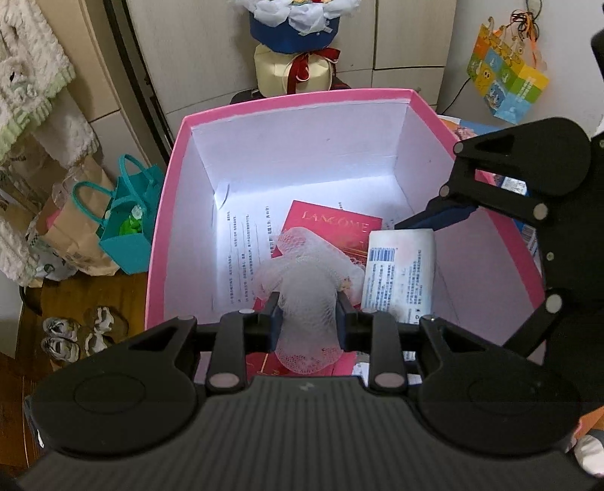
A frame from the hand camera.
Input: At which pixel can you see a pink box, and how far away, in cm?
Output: column 165, row 211, 15.7 centimetres
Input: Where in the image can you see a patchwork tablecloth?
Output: can't see any patchwork tablecloth
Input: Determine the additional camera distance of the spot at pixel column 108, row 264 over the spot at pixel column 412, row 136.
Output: 56.0 centimetres
